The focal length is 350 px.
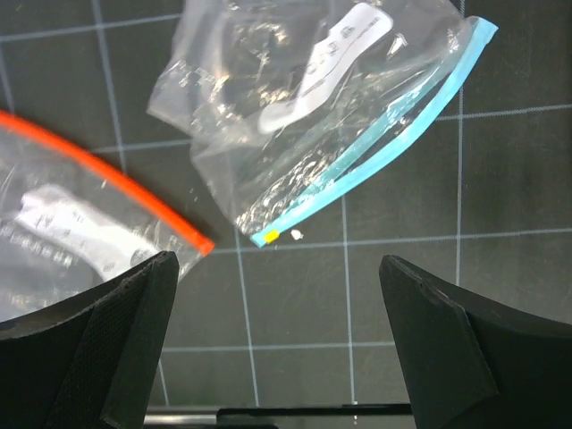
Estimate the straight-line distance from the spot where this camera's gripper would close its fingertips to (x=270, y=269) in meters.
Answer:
0.201

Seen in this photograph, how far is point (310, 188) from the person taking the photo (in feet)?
1.047

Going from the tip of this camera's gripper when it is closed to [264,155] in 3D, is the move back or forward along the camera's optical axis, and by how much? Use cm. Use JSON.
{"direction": "forward", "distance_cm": 17.3}

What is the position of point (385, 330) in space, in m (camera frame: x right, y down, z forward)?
(0.099, 0.114, 0.351)

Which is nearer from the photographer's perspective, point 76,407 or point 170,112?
point 76,407

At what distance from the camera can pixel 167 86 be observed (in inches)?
12.44

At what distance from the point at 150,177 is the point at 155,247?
0.068 meters

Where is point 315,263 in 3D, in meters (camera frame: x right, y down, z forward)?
(0.028, 0.045, 0.341)

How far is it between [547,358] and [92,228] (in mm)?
324

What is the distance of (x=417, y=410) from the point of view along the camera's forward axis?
0.362 feet

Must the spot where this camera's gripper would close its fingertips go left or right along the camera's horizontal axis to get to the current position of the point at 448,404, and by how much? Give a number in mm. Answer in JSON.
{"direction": "right", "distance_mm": 45}

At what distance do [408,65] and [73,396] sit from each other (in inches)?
12.12

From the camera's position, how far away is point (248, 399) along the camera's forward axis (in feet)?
1.260

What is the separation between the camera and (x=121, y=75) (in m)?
0.317

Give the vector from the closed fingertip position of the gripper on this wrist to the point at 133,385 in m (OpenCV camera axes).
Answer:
(-0.040, 0.030, -0.051)

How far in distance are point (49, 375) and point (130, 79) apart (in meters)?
0.312

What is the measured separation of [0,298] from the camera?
1.056 feet

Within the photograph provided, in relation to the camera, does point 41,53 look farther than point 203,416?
No

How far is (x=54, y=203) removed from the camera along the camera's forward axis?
0.292m

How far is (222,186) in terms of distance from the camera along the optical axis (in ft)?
1.089

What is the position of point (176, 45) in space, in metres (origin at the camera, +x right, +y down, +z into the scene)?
(-0.097, -0.151, 0.307)

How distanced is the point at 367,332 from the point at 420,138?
0.635 feet

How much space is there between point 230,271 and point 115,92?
20.0cm

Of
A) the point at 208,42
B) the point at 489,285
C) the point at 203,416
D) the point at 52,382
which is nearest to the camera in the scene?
the point at 52,382

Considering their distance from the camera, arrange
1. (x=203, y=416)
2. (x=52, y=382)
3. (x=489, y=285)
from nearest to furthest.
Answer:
(x=52, y=382)
(x=489, y=285)
(x=203, y=416)

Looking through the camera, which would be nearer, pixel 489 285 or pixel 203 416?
pixel 489 285

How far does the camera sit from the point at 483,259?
1.067 feet
